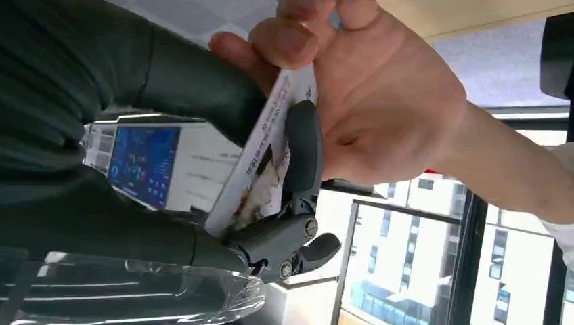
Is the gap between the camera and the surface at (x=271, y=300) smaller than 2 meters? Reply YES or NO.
NO
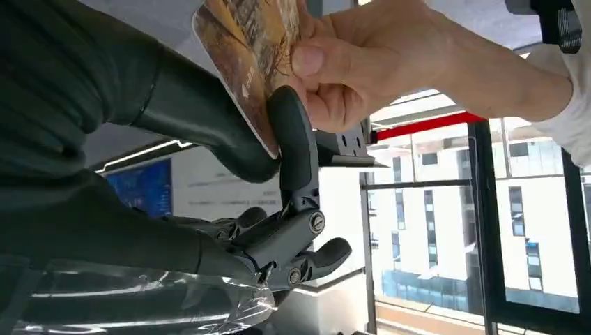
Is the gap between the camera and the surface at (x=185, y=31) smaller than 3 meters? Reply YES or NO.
YES
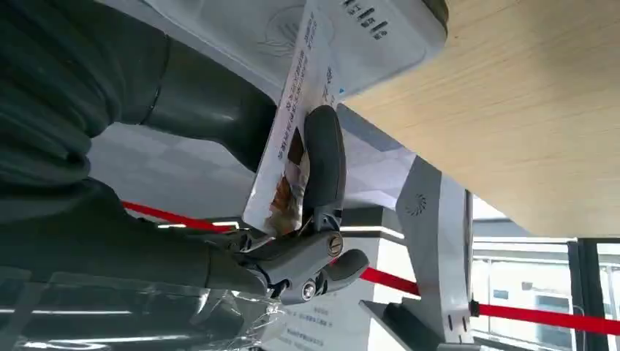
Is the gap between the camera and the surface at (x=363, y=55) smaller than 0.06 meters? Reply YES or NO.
NO
